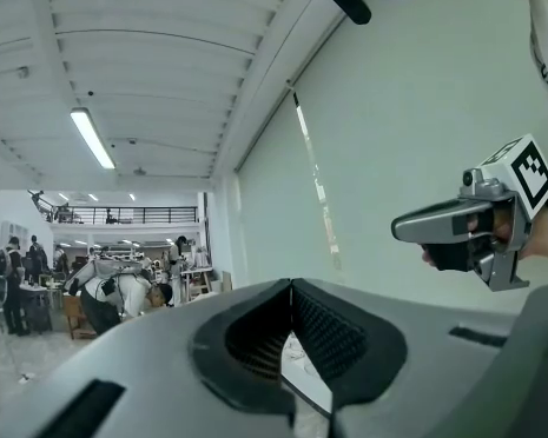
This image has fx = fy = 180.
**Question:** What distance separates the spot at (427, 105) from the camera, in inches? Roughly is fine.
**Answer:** About 20 in

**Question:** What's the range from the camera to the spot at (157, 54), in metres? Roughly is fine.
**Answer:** About 1.00 m

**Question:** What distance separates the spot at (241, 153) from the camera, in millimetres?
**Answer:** About 2409 mm

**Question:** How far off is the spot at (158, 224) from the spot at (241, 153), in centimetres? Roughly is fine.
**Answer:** About 497 cm

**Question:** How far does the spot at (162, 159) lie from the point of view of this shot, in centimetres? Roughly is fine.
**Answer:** About 270 cm

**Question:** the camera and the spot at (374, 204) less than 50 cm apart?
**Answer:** No

